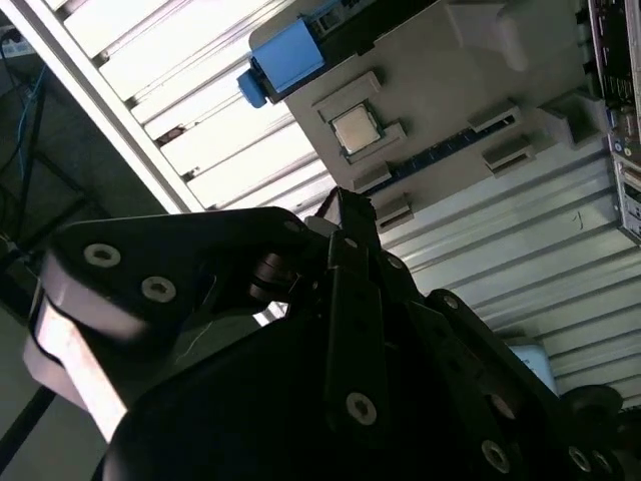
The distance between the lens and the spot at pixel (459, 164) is 14.0 inches.
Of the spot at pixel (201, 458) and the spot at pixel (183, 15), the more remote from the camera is the spot at pixel (183, 15).
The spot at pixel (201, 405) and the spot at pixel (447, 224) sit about 14.5 inches from each other.
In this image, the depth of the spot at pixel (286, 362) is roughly 3.0 inches.
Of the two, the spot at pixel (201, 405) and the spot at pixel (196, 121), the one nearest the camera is the spot at pixel (201, 405).
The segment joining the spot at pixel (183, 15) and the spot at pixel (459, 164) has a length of 10.3 inches.
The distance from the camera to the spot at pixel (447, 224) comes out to 15.6 inches.
